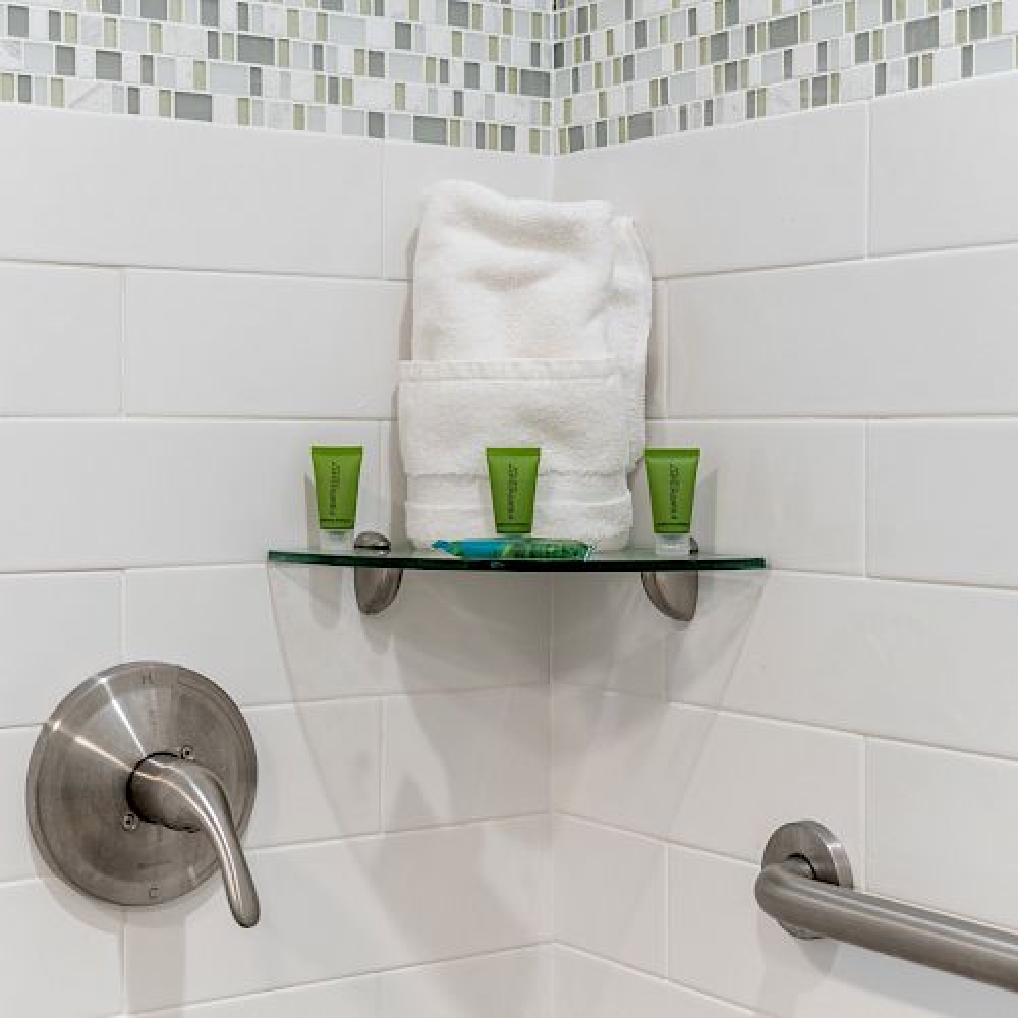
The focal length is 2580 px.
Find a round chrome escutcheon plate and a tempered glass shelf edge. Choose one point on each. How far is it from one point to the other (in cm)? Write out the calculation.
Round chrome escutcheon plate: at (106, 768), depth ≈ 178.9 cm
Tempered glass shelf edge: at (522, 564), depth ≈ 172.0 cm
Offset across the image ≈ 32.0 cm
Depth offset = 178.9 − 172.0 = 6.9 cm
Total distance = √(offset across the image² + depth offset²) = √(32.0² + 6.9²) = 32.7 cm
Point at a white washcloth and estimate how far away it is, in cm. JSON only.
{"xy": [526, 361], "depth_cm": 182.5}
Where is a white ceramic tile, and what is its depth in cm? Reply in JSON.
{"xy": [351, 913], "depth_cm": 191.3}
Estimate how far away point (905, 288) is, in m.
1.717
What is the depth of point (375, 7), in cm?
190.4
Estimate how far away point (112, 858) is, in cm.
179.0
